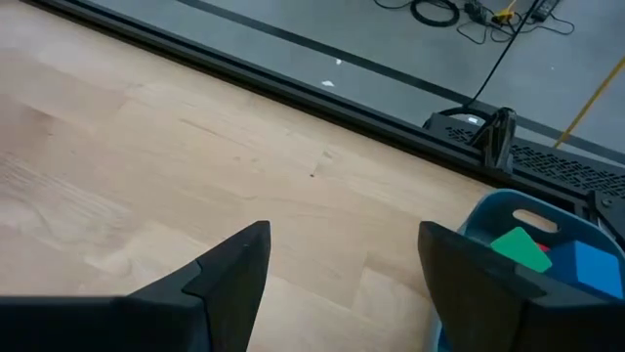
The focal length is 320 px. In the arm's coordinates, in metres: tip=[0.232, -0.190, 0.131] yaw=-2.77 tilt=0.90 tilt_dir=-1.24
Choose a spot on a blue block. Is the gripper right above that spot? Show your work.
Blue block: pixel (587, 268)
Spot straight below the gripper: (320, 302)
Offset right in the picture ~ 0.167 m
Offset up in the picture ~ 0.012 m
Picture right, in the arm's axes = (cos(yaw), sin(yaw)) = (cos(-2.77), sin(-2.77)) = (-0.932, -0.363)
Picture up, in the arm's axes = (-sin(yaw), cos(yaw)) = (0.363, -0.932)
Move = offset right * picture right + offset up * picture up = 0.167 * (-0.932, -0.363) + 0.012 * (0.363, -0.932) = (-0.151, -0.072) m
Target = tip + move = (0.232, -0.190) + (-0.151, -0.072) = (0.081, -0.262) m
Length of the move = sqrt((-0.151)**2 + (-0.072)**2) = 0.167 m
Lined up (within 0.02 m)? 0.167 >= 0.02, so no
